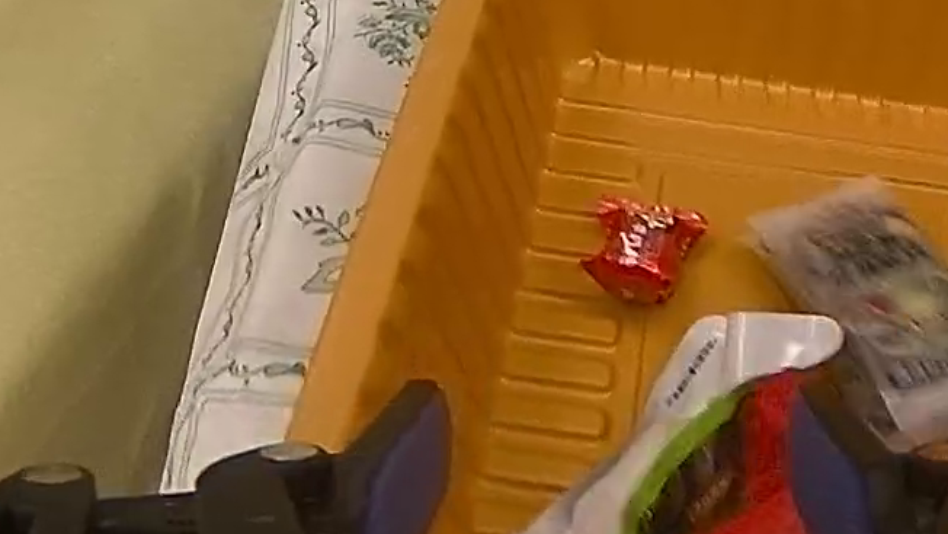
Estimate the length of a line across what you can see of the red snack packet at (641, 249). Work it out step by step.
Actual size: about 2.8 cm
Edges: (626, 300), (656, 203)
Size in pixels = sqrt((656 - 626)^2 + (300 - 203)^2) = 102 px
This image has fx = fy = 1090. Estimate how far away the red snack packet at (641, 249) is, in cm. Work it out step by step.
Depth = focal length * actual size / size in pixels = 1090 * 2.8 / 102 = 29.9 cm
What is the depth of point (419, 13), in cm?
37.4
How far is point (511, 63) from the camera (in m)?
0.302
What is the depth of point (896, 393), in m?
0.244
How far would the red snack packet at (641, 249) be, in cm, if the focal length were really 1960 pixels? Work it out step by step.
Depth = focal length * actual size / size in pixels = 1960 * 2.8 / 102 = 53.8 cm
